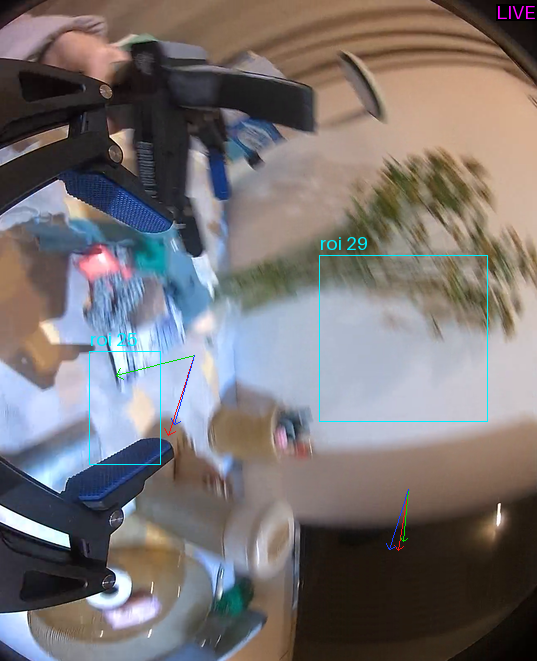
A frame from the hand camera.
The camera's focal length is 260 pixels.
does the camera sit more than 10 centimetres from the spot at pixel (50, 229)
Yes.
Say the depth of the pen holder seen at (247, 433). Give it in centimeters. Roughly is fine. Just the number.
37
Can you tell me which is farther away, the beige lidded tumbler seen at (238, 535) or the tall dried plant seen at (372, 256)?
tall dried plant
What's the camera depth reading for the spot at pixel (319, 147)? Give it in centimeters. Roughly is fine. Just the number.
50
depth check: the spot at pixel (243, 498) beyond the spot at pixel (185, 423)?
Yes.
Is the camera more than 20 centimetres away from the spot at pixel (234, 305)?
Yes.
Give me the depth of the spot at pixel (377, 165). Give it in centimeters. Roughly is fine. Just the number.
43
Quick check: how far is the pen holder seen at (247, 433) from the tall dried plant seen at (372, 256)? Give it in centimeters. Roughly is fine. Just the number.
32
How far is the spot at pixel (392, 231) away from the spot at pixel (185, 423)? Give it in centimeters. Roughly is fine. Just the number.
40
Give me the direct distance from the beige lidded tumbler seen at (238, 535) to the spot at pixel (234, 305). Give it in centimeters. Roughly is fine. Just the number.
34
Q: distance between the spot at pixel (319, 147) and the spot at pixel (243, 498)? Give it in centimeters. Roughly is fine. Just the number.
81
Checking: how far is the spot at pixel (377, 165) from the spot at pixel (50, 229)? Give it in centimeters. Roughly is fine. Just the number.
59
